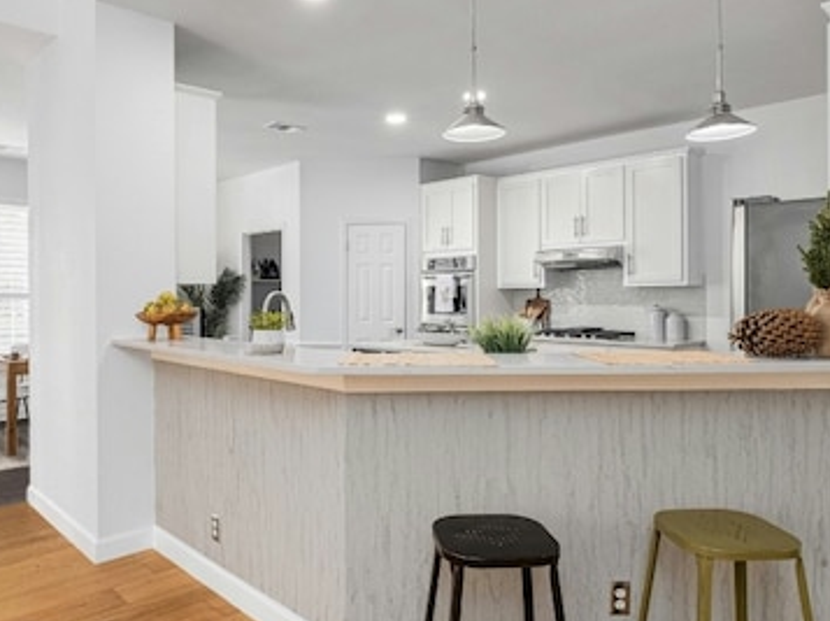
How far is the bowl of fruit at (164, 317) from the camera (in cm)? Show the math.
Opposite edges: (136, 314), (198, 314)
Real size ~ 30.3 cm
Apparent size = 198 - 136 = 62 px
Focal length ~ 670 px
Distance from the camera = focal length * real size / apparent size = 670 * 30.3 / 62 = 327.4 cm
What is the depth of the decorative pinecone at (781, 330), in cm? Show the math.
Opposite edges: (729, 333), (823, 333)
Real size ~ 29.3 cm
Apparent size = 823 - 729 = 94 px
Distance from the camera = focal length * real size / apparent size = 670 * 29.3 / 94 = 208.8 cm
